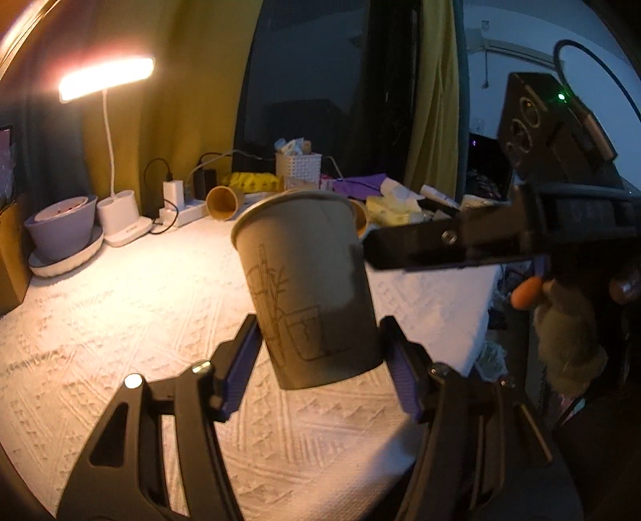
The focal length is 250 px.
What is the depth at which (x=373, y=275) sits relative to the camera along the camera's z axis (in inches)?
12.89

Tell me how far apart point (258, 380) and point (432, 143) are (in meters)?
1.237

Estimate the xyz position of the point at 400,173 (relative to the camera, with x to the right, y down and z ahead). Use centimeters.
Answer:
(42.1, -44.5, 115.6)

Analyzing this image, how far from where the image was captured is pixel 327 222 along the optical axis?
0.106 meters

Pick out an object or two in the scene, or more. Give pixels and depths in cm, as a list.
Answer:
- white tablecloth (119,320): 19.1 cm
- brown paper cup (308,289): 9.7 cm

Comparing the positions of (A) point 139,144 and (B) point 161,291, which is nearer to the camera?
(B) point 161,291

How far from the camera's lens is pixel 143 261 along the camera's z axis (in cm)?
30.0

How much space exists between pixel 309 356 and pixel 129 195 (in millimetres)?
481

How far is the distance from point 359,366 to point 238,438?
10.8cm

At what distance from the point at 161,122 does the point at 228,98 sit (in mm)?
160

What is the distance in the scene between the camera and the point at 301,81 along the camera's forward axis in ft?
2.308

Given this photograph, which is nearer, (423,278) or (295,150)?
(423,278)

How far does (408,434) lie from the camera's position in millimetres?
135

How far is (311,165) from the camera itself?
60.6 centimetres

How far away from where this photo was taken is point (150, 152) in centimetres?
38.9

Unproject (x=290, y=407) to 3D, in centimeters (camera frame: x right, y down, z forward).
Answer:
(-2.1, 10.7, 15.4)

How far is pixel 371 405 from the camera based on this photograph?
15.9 centimetres

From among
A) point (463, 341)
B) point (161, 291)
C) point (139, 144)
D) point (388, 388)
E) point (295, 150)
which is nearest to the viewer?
point (388, 388)
